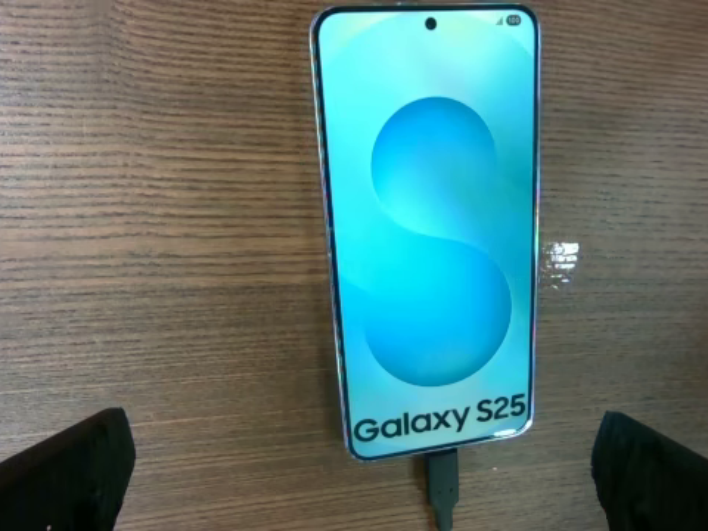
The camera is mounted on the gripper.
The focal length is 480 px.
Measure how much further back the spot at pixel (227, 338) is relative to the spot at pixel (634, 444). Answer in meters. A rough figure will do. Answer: 0.08 meters
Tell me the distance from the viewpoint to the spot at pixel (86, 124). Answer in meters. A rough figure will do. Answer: 0.14 meters
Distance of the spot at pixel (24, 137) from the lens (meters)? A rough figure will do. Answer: 0.13 meters
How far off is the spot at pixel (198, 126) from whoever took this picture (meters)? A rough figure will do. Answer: 0.14 meters
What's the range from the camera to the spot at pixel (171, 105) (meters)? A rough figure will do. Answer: 0.14 meters
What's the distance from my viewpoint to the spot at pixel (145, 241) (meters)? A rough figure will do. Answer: 0.15 meters
